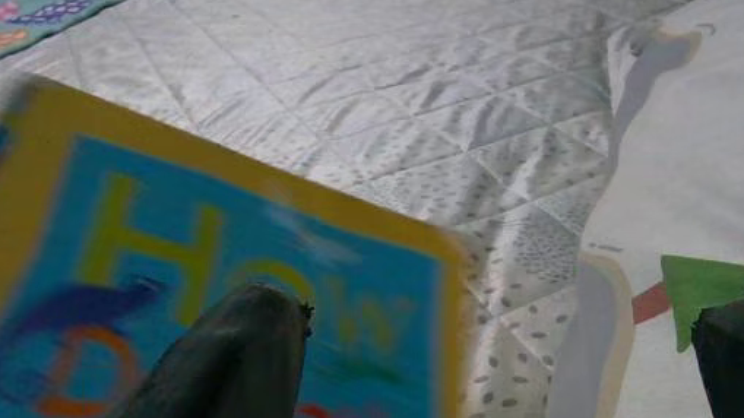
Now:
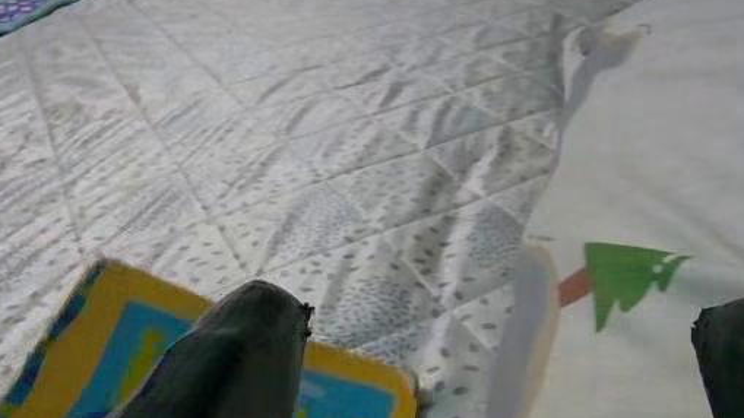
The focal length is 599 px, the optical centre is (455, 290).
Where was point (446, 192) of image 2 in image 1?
[491, 195]
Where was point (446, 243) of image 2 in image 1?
[492, 248]
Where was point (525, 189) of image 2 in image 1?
[572, 193]
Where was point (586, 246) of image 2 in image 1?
[663, 259]
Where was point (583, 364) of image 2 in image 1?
[664, 385]
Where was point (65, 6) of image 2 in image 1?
[110, 7]
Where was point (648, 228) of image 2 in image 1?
[731, 241]
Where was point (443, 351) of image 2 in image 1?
[491, 360]
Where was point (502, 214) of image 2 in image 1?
[548, 218]
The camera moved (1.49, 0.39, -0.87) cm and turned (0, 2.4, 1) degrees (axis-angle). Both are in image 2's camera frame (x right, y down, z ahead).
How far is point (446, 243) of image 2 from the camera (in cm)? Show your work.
Match in image 1: (492, 248)
Lens distortion: small
Without the rotation = (492, 248) rotated by (0, -2.4, -1) degrees = (466, 248)
Disparity in x = 466 - 446 = 20 px
Pixels from centre = 466 - 455 = 11 px
Depth = (focal length × move right - pixels from centre × move ahead) / disparity = (599 × 1.49 - 11 × (-0.87)) / 20 = (892.51 - (-9.57)) / 20 = 902.08 / 20 = 45.1 cm
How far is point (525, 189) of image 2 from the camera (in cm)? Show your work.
Match in image 1: (572, 193)
Lens distortion: small
Without the rotation = (572, 193) rotated by (0, -2.4, -1) degrees = (544, 192)
Disparity in x = 544 - 525 = 19 px
Pixels from centre = 544 - 455 = 89 px
Depth = (focal length × move right - pixels from centre × move ahead) / disparity = (599 × 1.49 - 89 × (-0.87)) / 19 = (892.51 - (-77.43)) / 19 = 969.94 / 19 = 51.0 cm
